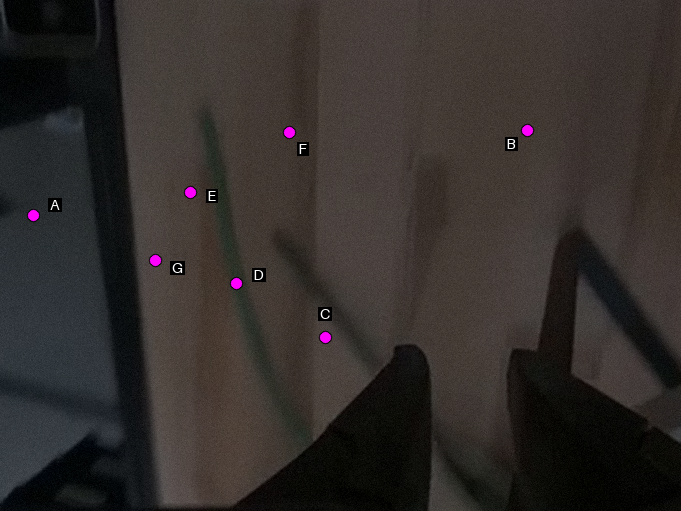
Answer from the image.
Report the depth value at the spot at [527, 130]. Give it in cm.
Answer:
22.7 cm
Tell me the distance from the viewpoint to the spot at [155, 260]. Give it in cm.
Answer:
31.4 cm
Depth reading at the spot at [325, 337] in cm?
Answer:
29.1 cm
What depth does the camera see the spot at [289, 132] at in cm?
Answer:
26.6 cm
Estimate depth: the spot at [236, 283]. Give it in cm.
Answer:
30.0 cm
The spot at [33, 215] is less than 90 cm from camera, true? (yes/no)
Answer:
No
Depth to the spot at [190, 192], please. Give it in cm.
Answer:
29.4 cm
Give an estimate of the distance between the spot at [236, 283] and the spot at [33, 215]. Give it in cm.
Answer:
131.7 cm
